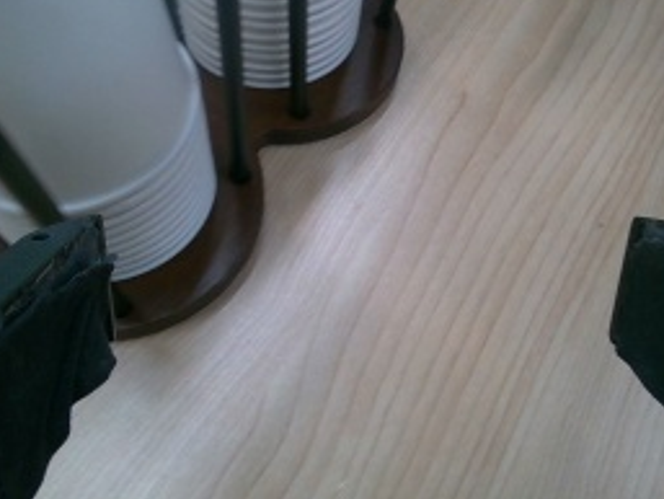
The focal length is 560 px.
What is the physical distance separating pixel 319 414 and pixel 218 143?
4.21 inches

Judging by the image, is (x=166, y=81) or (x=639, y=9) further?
(x=639, y=9)

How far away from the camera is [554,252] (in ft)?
0.719

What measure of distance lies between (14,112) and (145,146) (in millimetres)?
34

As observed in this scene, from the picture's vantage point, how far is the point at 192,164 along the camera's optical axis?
170mm

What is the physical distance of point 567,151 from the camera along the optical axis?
241 mm

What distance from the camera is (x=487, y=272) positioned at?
0.213 meters

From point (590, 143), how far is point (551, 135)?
1.7 centimetres

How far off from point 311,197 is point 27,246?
14.8 cm

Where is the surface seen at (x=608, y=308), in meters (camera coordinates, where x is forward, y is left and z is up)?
(0.211, -0.101, -0.022)

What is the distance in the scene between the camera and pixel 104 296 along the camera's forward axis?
8.7 cm

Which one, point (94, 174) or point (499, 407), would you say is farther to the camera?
point (499, 407)

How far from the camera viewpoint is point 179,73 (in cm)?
15.0

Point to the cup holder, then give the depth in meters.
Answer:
(197,254), 0.194 meters

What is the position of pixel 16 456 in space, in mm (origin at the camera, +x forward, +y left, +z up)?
(68, 39, -25)

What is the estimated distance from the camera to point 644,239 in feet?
0.275

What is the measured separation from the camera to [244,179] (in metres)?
0.208

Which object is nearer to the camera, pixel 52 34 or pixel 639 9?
pixel 52 34
